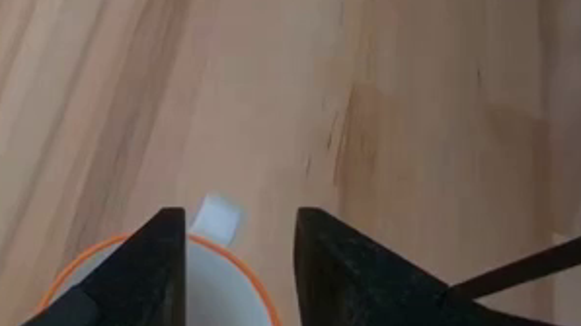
> Distance of point x=576, y=213 from the lens, in millimetres? Tell me briefly.
Looks like 430 mm.
> Give me the range from the camera to point x=252, y=172. [millimetres] Tell me briefly.
361 mm or so.
> How far does point x=390, y=28 lie from the point of view of this shot, in millimetres? Answer in a sentence.
It's roughly 438 mm from the lens.
> Answer this for the image: point x=507, y=221 closer to the camera than point x=16, y=157? Yes or no?
No.
> Give me the depth of point x=205, y=65. [millimetres] Tell me briefly.
Estimated at 377 mm.
> Check: point x=258, y=159 nearer than 900 mm to camera? Yes or no?
Yes.
